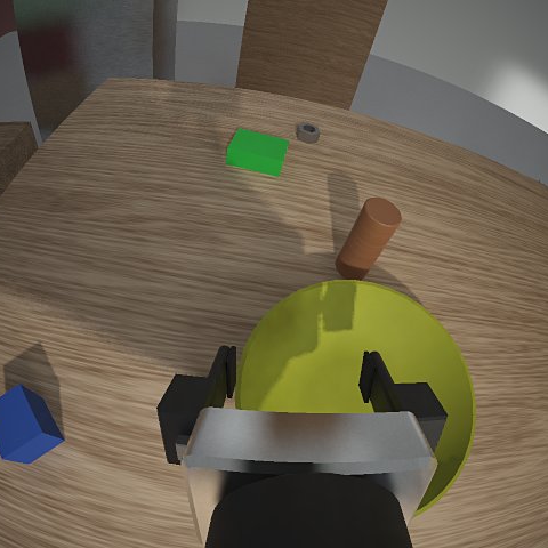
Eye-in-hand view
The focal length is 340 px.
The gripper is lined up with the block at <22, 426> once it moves 152 millimeters left and 27 millimeters down.
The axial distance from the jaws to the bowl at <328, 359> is 56 millimeters.
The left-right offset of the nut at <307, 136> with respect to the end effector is 17 millimeters right.
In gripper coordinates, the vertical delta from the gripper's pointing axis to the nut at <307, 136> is 151 millimeters up.
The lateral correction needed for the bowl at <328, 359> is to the right.
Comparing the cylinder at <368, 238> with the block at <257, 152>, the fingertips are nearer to the cylinder.
